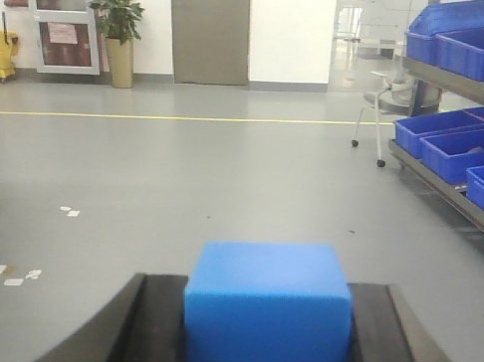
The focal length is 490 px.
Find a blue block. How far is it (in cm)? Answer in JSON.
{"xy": [269, 305], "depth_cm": 9.6}
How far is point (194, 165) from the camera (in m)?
3.262
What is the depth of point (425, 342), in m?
0.098
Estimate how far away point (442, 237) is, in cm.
243.1
